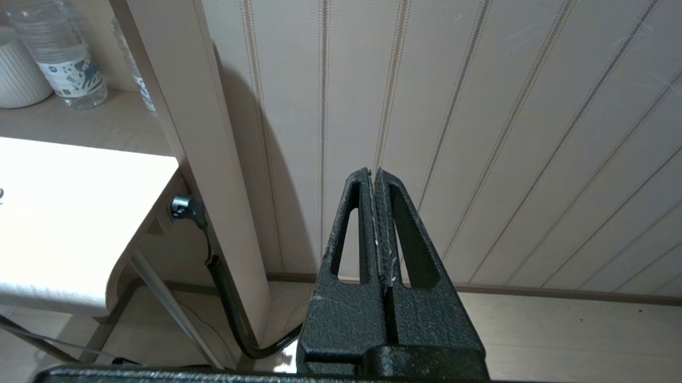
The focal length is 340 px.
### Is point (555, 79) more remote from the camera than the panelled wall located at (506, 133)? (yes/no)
No.

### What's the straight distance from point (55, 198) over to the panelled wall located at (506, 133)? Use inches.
26.9

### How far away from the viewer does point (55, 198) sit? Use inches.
16.7

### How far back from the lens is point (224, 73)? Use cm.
58.3

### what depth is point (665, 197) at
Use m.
0.694

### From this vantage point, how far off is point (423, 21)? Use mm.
488

